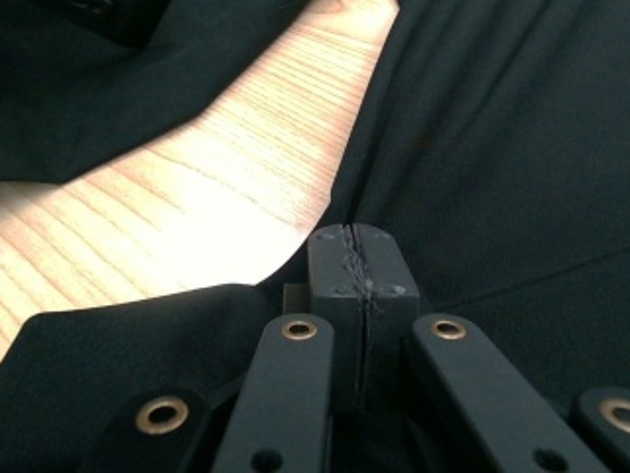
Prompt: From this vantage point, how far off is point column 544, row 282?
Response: 9.9 cm

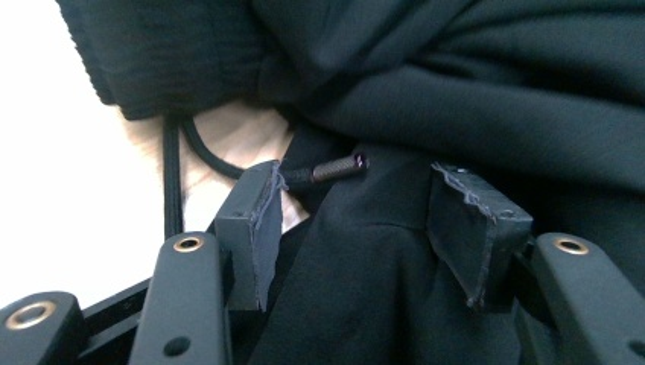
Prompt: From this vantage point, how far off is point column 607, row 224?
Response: 7.7 cm

